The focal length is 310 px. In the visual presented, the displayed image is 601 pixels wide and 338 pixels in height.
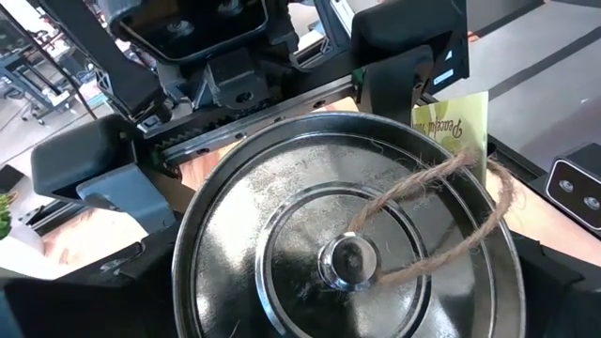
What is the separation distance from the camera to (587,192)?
203mm

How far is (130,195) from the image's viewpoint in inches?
5.25

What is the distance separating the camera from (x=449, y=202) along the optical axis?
8.0 cm

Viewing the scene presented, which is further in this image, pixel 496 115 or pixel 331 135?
pixel 496 115

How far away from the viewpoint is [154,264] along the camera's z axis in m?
0.07

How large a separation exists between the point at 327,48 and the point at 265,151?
52.7cm

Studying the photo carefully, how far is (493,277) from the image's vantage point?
0.07 meters

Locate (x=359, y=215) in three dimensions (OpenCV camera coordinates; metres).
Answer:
(0.015, 0.011, 0.078)

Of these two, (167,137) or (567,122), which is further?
(567,122)

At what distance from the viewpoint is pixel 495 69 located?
5.254 feet

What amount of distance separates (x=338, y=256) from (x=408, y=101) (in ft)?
0.28

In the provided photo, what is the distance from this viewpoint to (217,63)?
0.12 m

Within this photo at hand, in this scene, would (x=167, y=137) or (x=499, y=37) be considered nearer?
(x=167, y=137)

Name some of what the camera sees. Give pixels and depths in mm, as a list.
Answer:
- lid [347, 253]: 69 mm

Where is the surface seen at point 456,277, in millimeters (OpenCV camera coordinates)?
(38, 26, 74)

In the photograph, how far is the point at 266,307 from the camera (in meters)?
0.07

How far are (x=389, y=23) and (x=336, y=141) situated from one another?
0.190ft

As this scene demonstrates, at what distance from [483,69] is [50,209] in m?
1.93
